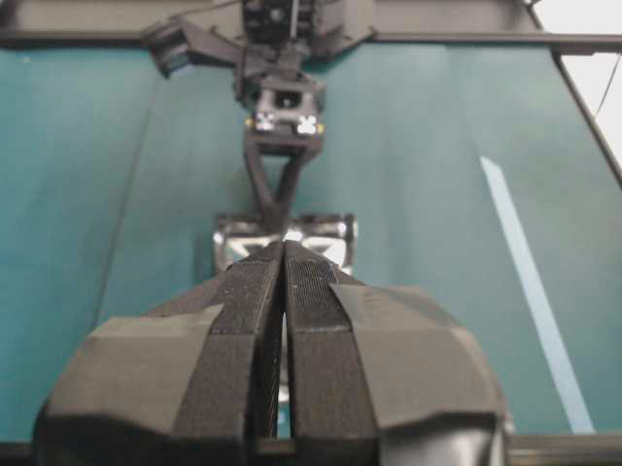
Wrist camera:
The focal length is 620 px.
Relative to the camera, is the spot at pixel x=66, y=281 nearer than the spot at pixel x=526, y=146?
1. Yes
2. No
1
